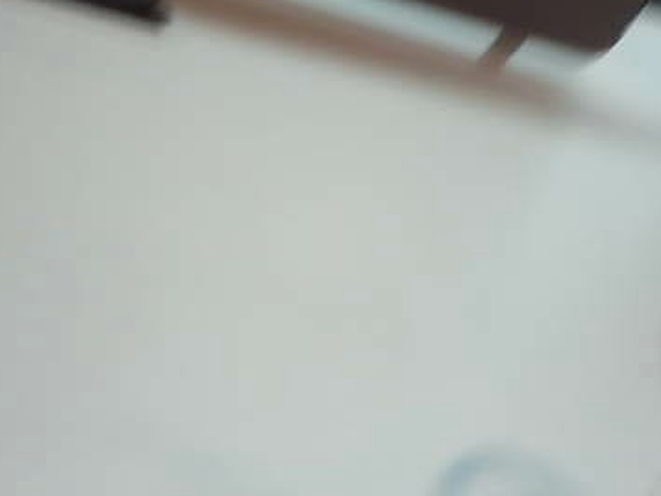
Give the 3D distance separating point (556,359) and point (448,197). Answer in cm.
13 centimetres
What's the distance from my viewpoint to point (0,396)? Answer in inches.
11 inches
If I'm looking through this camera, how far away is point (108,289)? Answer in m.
0.34 metres
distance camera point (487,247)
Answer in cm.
49 centimetres
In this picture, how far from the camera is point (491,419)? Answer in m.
0.37 metres
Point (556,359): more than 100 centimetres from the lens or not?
no
